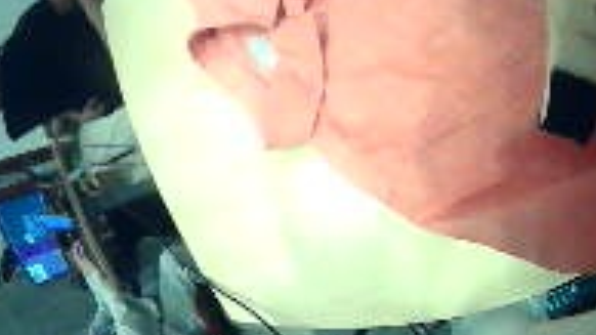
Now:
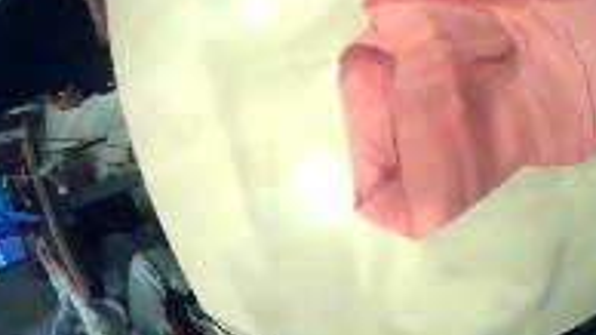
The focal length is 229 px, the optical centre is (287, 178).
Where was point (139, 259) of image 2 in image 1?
[168, 254]
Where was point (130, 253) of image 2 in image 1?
[159, 249]
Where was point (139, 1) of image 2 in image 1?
[126, 2]
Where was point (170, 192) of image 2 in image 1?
[159, 147]
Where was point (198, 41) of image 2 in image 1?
[164, 13]
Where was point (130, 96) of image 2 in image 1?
[126, 77]
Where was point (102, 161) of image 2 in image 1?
[136, 168]
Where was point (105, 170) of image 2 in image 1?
[139, 176]
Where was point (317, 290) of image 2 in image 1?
[284, 211]
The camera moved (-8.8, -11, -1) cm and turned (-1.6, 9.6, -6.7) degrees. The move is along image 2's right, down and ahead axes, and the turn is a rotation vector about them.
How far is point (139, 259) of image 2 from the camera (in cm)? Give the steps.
Same point in image 1: (168, 254)
Lens distortion: too large to triangulate
Estimated depth ≈ 85.5 cm
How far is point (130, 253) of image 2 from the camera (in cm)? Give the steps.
Same point in image 1: (159, 249)
Lens distortion: too large to triangulate
Estimated depth ≈ 103.9 cm
